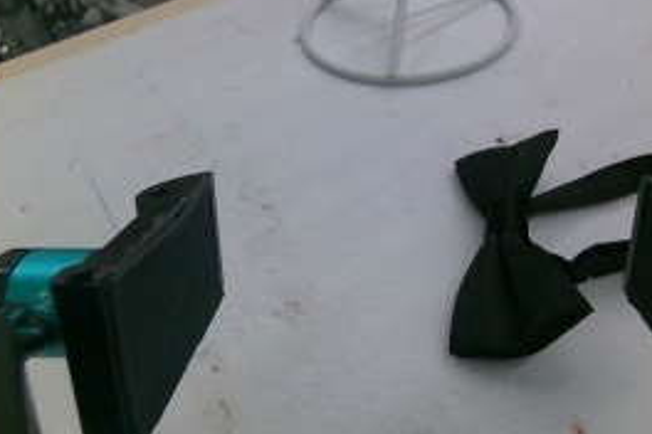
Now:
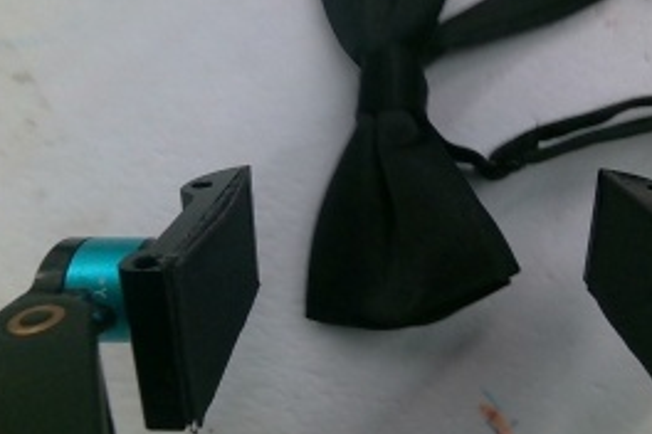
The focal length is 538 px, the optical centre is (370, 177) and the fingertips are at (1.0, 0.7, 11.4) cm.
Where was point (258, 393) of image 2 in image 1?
[413, 402]
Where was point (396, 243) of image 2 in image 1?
[513, 304]
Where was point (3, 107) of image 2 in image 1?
[253, 222]
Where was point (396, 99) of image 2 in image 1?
[511, 223]
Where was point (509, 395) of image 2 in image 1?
[591, 419]
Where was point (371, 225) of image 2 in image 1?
[496, 294]
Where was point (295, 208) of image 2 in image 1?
[440, 292]
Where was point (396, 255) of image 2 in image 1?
[513, 311]
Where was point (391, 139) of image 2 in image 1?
[509, 243]
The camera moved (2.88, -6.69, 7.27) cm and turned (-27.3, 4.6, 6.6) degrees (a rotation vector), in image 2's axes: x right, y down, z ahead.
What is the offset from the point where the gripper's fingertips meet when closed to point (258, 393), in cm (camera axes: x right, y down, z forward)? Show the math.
Match in image 1: (413, 402)
Lens distortion: small
Corrected for the turn = (413, 402) rotated by (27.3, -4.6, -6.6) degrees = (377, 130)
Parallax in y = 130 - 393 = -263 px
Pixels from centre = 130 - 177 = -47 px
Depth = (focal length · move down - pixels from centre · move ahead) / parallax = (538 · (-6.69) - (-47) · 7.27) / (-263) = (-3599.22 - (-341.69)) / (-263) = -3257.53 / (-263) = 12.4 cm
Right of the camera = (x - centre x) · depth / focal length = (258 - 370) · 12.4 / 538 = -2.6 cm
Down from the camera = (y - centre y) · depth / focal length = (393 - 177) · 12.4 / 538 = 5.0 cm
Offset = (right, down, depth) - fingertips = (-2.6, 5.0, 12.4) - (1.0, 0.7, 11.4) = (-3.6, 4.3, 1.0) cm
If I closed now, would that point be between the fingertips? no
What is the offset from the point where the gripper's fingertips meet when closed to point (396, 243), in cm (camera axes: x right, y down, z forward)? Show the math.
Match in image 1: (513, 304)
Lens distortion: small
Corrected for the turn = (513, 304) rotated by (27.3, -4.6, -6.6) degrees = (467, 28)
Parallax in y = 28 - 243 = -215 px
Pixels from centre = 28 - 177 = -149 px
Depth = (focal length · move down - pixels from centre · move ahead) / parallax = (538 · (-6.69) - (-149) · 7.27) / (-215) = (-3599.22 - (-1083.23)) / (-215) = -2515.99 / (-215) = 11.7 cm
Right of the camera = (x - centre x) · depth / focal length = (396 - 370) · 11.7 / 538 = 0.6 cm
Down from the camera = (y - centre y) · depth / focal length = (243 - 177) · 11.7 / 538 = 1.4 cm
Offset = (right, down, depth) - fingertips = (0.6, 1.4, 11.7) - (1.0, 0.7, 11.4) = (-0.4, 0.7, 0.3) cm
If I closed now, would that point be between the fingertips? yes
